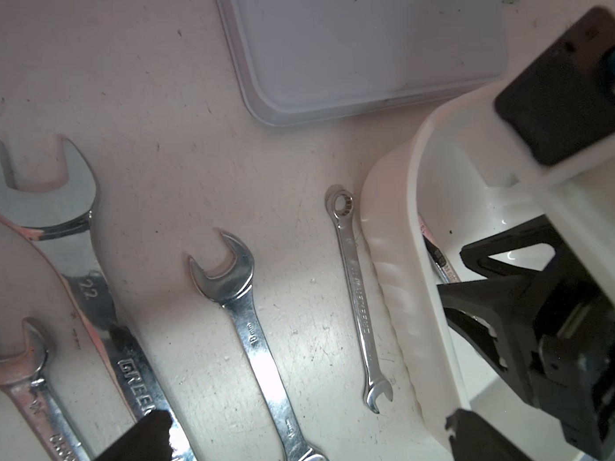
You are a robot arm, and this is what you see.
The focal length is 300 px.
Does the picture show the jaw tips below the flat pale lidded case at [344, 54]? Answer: yes
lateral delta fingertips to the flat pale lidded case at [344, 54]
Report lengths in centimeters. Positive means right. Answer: +2.0
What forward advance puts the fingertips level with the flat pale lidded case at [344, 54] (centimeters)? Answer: 13.7
